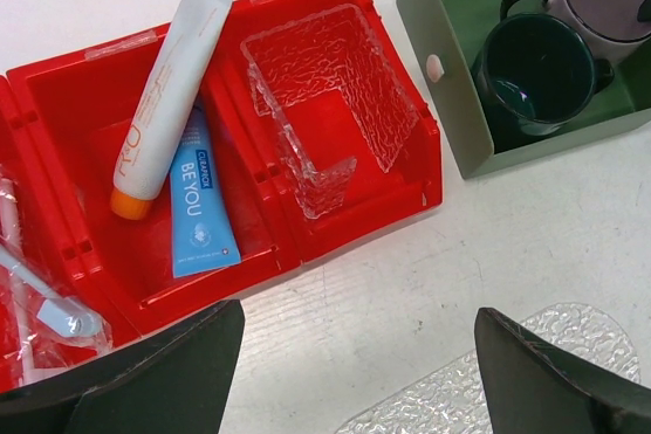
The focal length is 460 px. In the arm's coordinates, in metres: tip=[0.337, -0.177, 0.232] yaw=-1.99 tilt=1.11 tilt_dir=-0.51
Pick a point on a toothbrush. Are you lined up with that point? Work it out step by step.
Toothbrush: pixel (64, 318)
Going straight down, the gripper lands at: (322, 342)
Gap right in the picture ≈ -0.154 m
Gap up in the picture ≈ 0.008 m
Picture right, in the arm's axes = (cos(yaw), sin(yaw)) = (cos(-1.99), sin(-1.99)) = (-0.407, -0.913)
Picture up, in the arm's axes = (-sin(yaw), cos(yaw)) = (0.913, -0.407)
Move = gap right · picture right + gap up · picture up = -0.154 · (-0.407, -0.913) + 0.008 · (0.913, -0.407) = (0.070, 0.137) m
Target = tip + move = (0.337, -0.177) + (0.070, 0.137) = (0.407, -0.040) m
Distance to move = √(0.070² + 0.137²) = 0.154 m
Lined up (within 0.02 m)? 0.154 ≥ 0.02, so no
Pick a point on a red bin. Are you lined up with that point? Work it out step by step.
Red bin: pixel (385, 199)
Going straight down, the gripper lands at: (322, 342)
Gap right in the picture ≈ 0.041 m
Gap up in the picture ≈ 0.104 m
Picture right, in the arm's axes = (cos(yaw), sin(yaw)) = (cos(-1.99), sin(-1.99)) = (-0.407, -0.913)
Picture up, in the arm's axes = (-sin(yaw), cos(yaw)) = (0.913, -0.407)
Move = gap right · picture right + gap up · picture up = 0.041 · (-0.407, -0.913) + 0.104 · (0.913, -0.407) = (0.078, -0.080) m
Target = tip + move = (0.337, -0.177) + (0.078, -0.080) = (0.415, -0.257) m
Distance to move = √(0.078² + (-0.080)²) = 0.112 m
Lined up (within 0.02 m)? 0.112 ≥ 0.02, so no
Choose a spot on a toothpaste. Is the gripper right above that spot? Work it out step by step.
Toothpaste: pixel (165, 94)
Going straight down, the gripper lands at: (322, 342)
Gap right in the picture ≈ -0.110 m
Gap up in the picture ≈ 0.153 m
Picture right, in the arm's axes = (cos(yaw), sin(yaw)) = (cos(-1.99), sin(-1.99)) = (-0.407, -0.913)
Picture up, in the arm's axes = (-sin(yaw), cos(yaw)) = (0.913, -0.407)
Move = gap right · picture right + gap up · picture up = -0.110 · (-0.407, -0.913) + 0.153 · (0.913, -0.407) = (0.184, 0.038) m
Target = tip + move = (0.337, -0.177) + (0.184, 0.038) = (0.521, -0.139) m
Distance to move = √(0.184² + 0.038²) = 0.188 m
Lined up (within 0.02 m)? 0.188 ≥ 0.02, so no
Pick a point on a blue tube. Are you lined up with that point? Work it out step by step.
Blue tube: pixel (201, 205)
Going straight down, the gripper lands at: (322, 342)
Gap right in the picture ≈ -0.088 m
Gap up in the picture ≈ 0.090 m
Picture right, in the arm's axes = (cos(yaw), sin(yaw)) = (cos(-1.99), sin(-1.99)) = (-0.407, -0.913)
Picture up, in the arm's axes = (-sin(yaw), cos(yaw)) = (0.913, -0.407)
Move = gap right · picture right + gap up · picture up = -0.088 · (-0.407, -0.913) + 0.090 · (0.913, -0.407) = (0.118, 0.044) m
Target = tip + move = (0.337, -0.177) + (0.118, 0.044) = (0.455, -0.133) m
Distance to move = √(0.118² + 0.044²) = 0.126 m
Lined up (within 0.02 m)? 0.126 ≥ 0.02, so no
